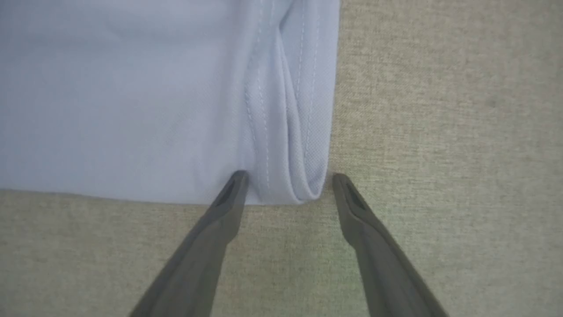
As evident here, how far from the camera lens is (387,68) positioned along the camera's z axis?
100mm

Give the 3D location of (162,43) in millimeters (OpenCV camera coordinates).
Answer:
(-53, -51, 95)

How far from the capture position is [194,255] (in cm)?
6.4

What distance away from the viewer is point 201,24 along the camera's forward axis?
94 mm

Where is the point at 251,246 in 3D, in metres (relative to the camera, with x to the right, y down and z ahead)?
(-0.014, 0.043, 0.104)

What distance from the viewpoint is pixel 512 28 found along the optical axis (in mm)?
104

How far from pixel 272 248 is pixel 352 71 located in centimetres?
9.1

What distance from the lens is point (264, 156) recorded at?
0.315 ft

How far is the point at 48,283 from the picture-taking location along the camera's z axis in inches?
4.17

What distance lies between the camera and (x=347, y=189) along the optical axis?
90 mm

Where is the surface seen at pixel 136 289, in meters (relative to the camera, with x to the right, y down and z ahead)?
(-0.073, 0.066, 0.106)

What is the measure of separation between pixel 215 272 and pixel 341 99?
0.086m

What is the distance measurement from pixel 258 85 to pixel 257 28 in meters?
0.025

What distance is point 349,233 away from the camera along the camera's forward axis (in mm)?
82

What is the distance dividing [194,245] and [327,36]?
0.096m

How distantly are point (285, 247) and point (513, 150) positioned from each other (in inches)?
4.85

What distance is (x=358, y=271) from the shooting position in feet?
0.349

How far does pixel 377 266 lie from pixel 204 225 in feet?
0.182
